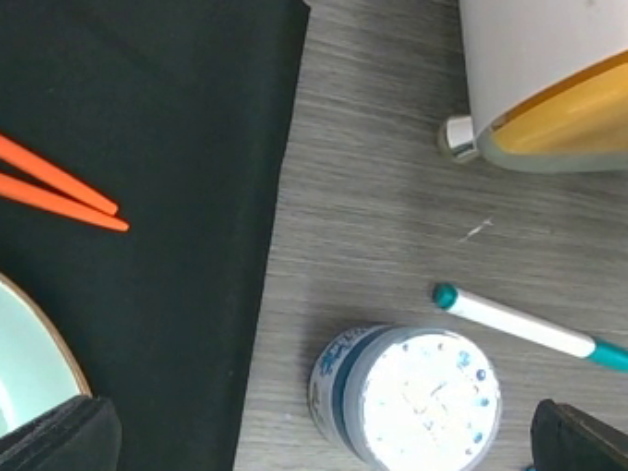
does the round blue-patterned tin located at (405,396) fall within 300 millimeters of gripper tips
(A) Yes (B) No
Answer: A
